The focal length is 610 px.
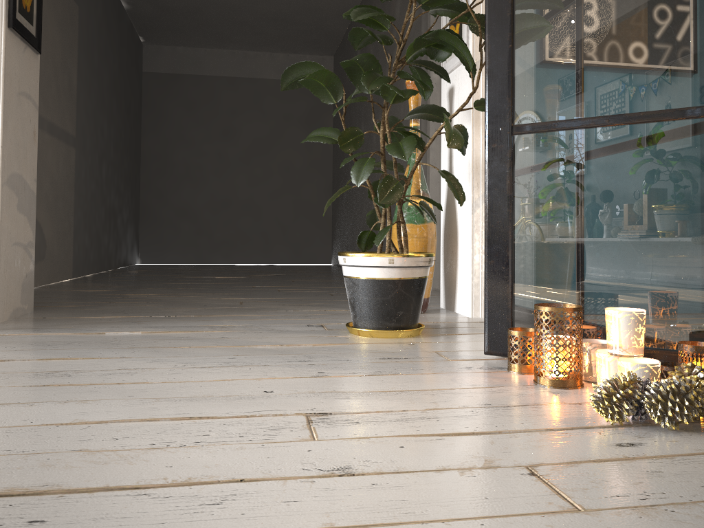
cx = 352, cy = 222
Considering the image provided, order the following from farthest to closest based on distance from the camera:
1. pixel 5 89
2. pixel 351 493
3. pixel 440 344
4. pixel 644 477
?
pixel 5 89 > pixel 440 344 > pixel 644 477 > pixel 351 493

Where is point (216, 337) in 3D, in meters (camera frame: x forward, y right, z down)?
(2.09, -0.46, 0.40)

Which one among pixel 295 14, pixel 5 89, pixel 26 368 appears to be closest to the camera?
pixel 26 368

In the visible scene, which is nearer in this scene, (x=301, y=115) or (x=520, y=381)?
(x=520, y=381)

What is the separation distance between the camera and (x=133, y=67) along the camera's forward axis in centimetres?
764

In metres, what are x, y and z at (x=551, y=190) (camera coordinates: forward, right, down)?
(1.68, 0.55, -0.09)

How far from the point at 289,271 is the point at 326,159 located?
8.69ft

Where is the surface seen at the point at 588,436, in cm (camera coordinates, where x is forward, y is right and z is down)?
(106, 41, 38)

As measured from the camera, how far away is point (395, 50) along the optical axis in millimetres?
5156

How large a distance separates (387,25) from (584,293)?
123cm

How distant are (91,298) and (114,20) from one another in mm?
4120

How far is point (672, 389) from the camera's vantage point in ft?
3.57

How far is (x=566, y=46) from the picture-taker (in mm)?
1668

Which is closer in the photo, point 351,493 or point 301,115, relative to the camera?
point 351,493

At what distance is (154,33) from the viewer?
25.8ft

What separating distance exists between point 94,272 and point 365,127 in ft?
9.97

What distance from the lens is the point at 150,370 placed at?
61.1 inches

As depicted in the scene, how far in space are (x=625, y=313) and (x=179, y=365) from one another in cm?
111

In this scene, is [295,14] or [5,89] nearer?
[5,89]

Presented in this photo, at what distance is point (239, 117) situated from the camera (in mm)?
8522

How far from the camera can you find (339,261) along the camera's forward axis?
221cm

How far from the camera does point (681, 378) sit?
1.09 metres

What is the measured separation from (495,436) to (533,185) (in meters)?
0.84
